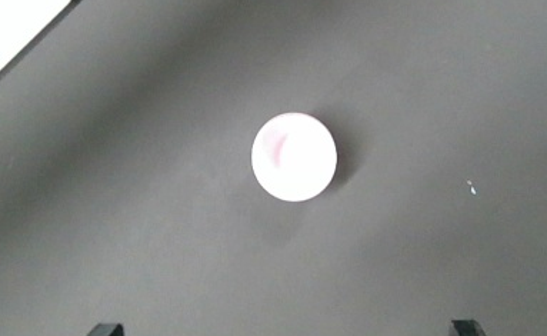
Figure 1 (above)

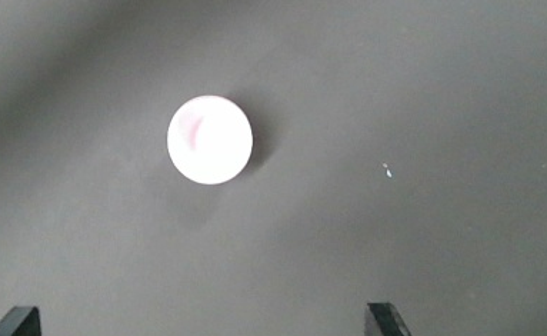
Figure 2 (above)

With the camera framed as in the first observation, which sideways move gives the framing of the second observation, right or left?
right

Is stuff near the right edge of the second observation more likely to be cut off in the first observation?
yes

